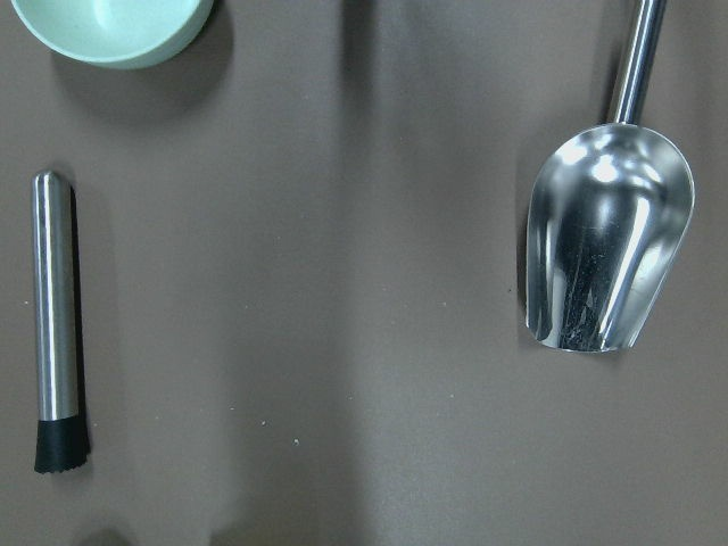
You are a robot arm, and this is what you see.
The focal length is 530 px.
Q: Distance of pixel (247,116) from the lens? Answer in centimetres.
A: 37.4 cm
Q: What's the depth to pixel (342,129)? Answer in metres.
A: 0.369 m
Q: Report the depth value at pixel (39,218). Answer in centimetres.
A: 36.2 cm
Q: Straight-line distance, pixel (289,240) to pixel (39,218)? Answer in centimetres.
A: 17.2 cm
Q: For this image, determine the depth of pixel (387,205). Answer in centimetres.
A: 36.7 cm
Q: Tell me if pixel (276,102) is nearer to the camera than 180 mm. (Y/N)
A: N
